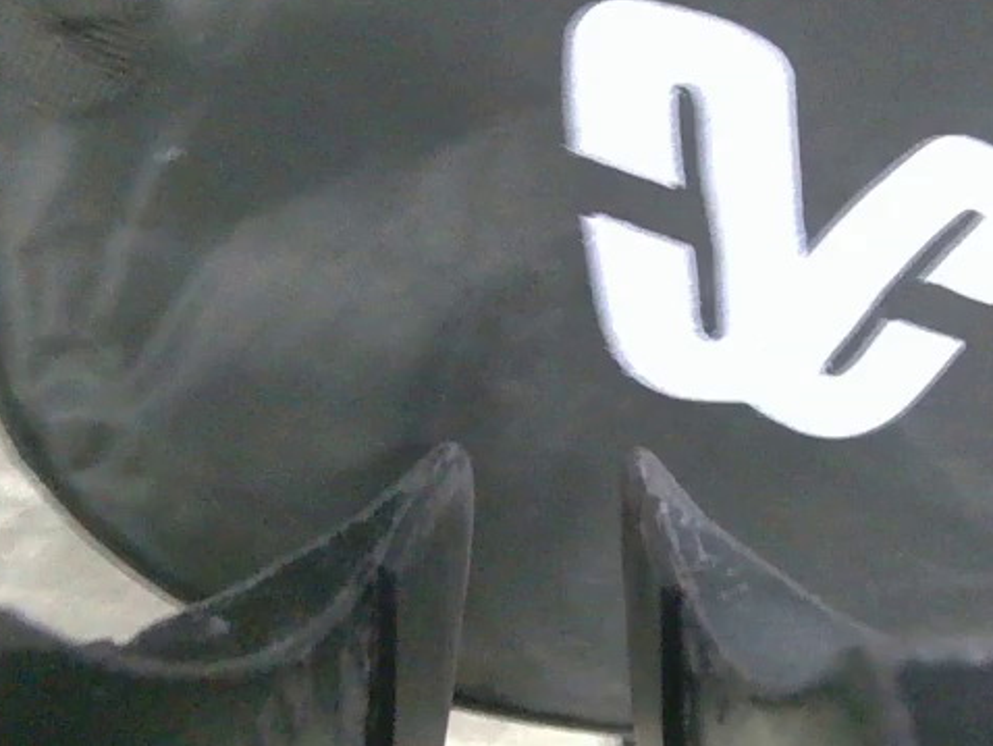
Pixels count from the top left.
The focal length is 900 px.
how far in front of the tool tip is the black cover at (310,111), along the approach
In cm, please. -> Approx. 3.8 centimeters.
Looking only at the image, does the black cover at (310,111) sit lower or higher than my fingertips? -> Higher.
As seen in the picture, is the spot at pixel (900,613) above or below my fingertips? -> Below.
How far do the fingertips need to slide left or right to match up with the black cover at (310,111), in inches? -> Left 1.5 inches.
